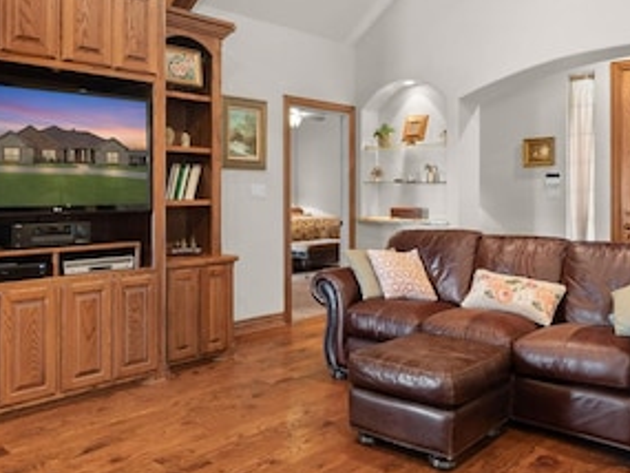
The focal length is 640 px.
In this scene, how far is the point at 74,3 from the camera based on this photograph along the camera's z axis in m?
3.69

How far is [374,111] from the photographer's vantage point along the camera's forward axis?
6540 millimetres

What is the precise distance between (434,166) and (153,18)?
3.04 m

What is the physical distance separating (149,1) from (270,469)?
2.93 m

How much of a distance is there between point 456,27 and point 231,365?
11.4ft

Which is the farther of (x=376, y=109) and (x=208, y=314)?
(x=376, y=109)

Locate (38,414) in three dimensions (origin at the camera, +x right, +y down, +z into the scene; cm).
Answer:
(-156, 99, 371)

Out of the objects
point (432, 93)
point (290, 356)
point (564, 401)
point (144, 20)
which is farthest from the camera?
point (432, 93)

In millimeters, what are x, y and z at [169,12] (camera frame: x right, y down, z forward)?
(-1029, -1593, 4451)

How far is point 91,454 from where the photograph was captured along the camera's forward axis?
3161 millimetres

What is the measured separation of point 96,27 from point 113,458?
7.98 ft

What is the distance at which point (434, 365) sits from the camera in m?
3.01

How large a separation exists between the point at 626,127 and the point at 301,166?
604 cm

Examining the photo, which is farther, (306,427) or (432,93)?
(432,93)

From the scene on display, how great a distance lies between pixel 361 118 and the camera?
21.2 ft

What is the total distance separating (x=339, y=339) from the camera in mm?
4316

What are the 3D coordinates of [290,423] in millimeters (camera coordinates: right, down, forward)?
(-129, 1000, 3540)

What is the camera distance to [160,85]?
420 centimetres

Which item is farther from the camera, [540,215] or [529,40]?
[540,215]

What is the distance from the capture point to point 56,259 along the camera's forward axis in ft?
12.5

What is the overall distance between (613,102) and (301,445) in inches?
178

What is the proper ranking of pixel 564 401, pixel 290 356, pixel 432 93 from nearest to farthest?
1. pixel 564 401
2. pixel 290 356
3. pixel 432 93

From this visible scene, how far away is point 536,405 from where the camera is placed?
3.34 m
